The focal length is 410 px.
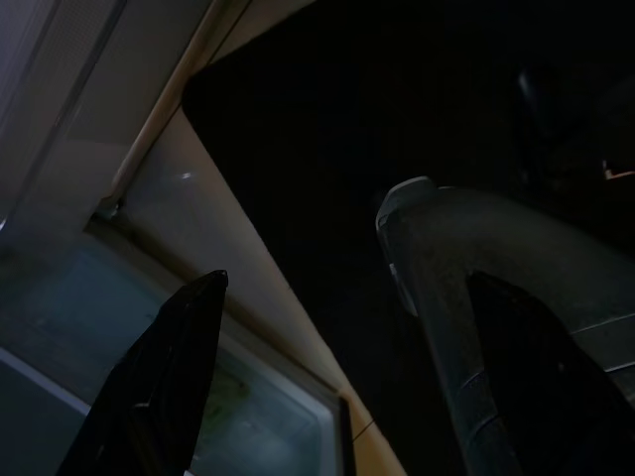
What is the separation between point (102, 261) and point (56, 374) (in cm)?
19.4

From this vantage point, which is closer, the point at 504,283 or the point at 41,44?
the point at 504,283

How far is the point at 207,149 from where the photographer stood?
629 millimetres

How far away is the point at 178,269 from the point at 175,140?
20.5cm

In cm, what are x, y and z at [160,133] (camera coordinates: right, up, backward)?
(-25.7, 14.9, -61.4)

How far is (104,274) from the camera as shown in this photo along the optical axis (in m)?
0.53

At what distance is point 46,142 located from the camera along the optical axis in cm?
34.7

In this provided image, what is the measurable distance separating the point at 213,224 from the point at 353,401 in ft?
1.26

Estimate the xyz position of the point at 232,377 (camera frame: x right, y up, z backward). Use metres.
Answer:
(-0.137, -0.211, -0.578)

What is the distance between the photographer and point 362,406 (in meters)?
0.72

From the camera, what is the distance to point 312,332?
683 millimetres

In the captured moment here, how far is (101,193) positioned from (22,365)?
0.25m

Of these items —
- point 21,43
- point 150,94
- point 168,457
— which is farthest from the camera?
point 150,94

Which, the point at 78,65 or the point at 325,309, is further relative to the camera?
the point at 325,309

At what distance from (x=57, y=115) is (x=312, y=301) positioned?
17.94 inches

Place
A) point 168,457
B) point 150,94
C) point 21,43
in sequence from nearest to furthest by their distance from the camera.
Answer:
point 168,457
point 21,43
point 150,94

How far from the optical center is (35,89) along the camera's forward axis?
0.30 metres

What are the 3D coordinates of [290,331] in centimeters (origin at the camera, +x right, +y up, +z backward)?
(-6.4, -17.1, -68.2)

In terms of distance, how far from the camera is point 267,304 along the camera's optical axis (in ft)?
2.22

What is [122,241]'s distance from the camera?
23.35 inches

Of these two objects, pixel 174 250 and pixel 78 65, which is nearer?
pixel 78 65

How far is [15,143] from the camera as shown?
12.46 inches

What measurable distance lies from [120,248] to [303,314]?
11.79 inches
